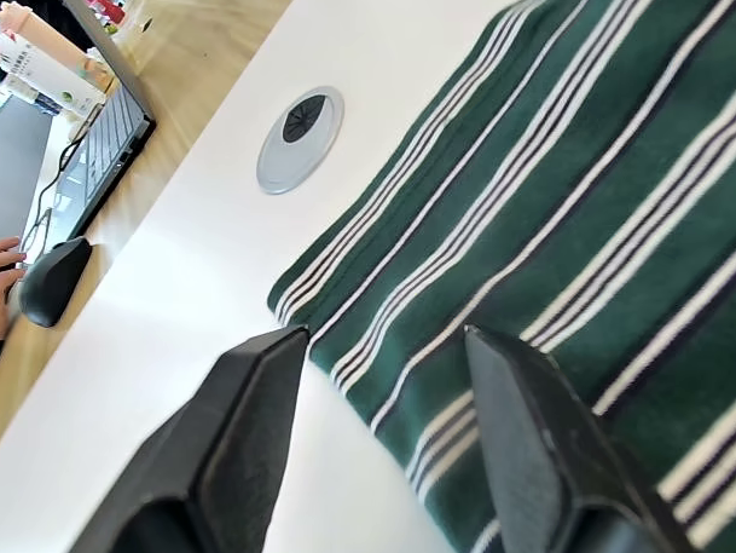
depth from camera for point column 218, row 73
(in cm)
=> 35.5 cm
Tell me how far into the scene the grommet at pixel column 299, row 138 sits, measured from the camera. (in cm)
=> 20.4 cm
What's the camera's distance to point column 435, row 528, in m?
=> 0.089 m
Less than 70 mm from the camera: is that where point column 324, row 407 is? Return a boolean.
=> false
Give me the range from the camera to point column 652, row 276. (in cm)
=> 8.4 cm
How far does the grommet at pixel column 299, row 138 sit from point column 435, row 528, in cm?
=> 18.8 cm
